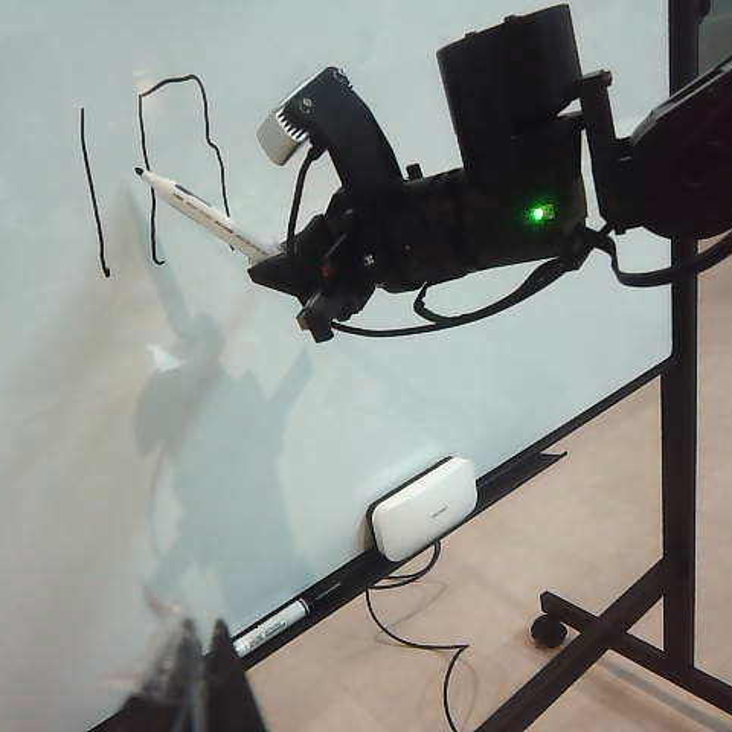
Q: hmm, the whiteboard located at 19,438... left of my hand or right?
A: left
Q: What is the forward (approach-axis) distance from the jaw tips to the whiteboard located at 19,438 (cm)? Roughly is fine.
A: approximately 33 cm
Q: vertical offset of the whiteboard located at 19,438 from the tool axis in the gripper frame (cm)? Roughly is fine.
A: down: 19 cm
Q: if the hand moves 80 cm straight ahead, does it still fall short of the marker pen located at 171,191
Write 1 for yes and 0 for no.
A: 0
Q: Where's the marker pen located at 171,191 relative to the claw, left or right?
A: left
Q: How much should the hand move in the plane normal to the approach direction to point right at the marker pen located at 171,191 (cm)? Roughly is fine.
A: left: 6 cm and down: 4 cm
